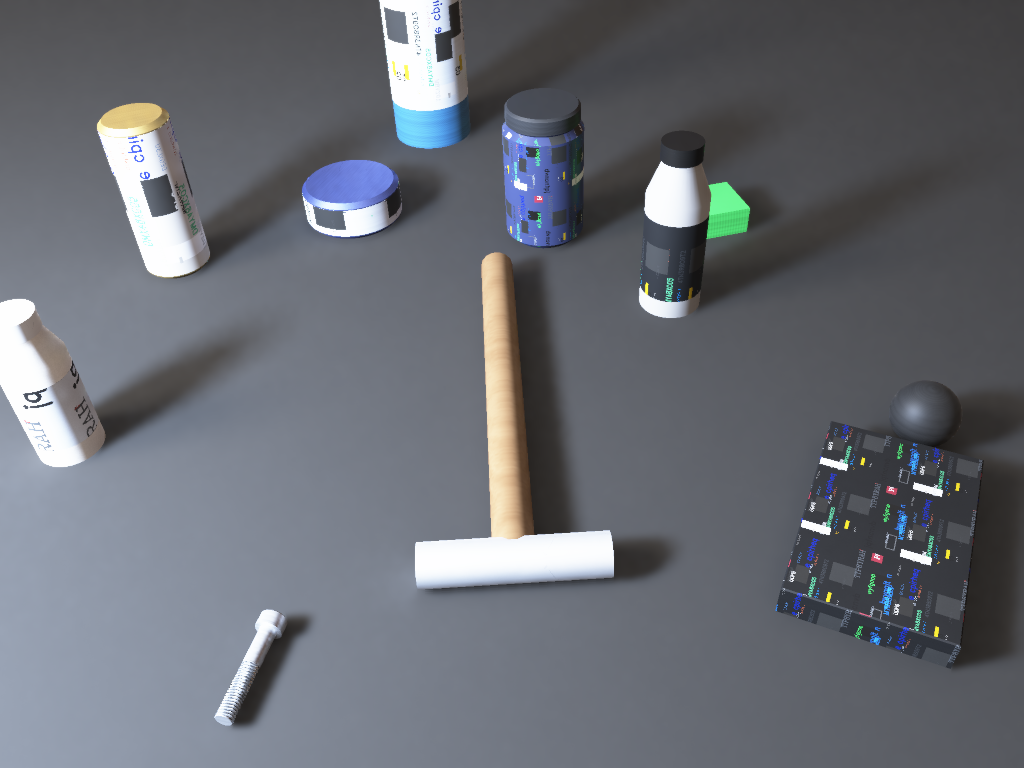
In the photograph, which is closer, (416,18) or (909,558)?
(909,558)

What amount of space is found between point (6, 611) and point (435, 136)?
0.585m

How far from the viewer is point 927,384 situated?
0.585 meters

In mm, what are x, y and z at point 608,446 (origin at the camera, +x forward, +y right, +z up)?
(614, 63, -41)

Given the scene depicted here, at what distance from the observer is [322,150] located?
94.3cm

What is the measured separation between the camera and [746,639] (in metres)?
0.502

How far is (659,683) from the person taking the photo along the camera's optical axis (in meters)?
0.484

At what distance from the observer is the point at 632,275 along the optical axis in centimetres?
75.9

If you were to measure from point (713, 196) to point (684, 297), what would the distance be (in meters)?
0.144

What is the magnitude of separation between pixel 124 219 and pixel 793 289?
59.3cm

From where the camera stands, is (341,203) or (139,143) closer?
(139,143)

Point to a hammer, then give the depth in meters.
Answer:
(509, 478), 0.562 meters

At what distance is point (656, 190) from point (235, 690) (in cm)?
42.0

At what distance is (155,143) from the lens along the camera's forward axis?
705 millimetres

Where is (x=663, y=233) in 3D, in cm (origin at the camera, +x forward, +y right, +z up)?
(66.9, 10.8, 10.7)

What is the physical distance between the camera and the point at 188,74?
110.1cm

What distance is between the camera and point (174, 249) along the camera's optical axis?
76.0 cm

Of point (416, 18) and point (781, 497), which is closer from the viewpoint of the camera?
point (781, 497)
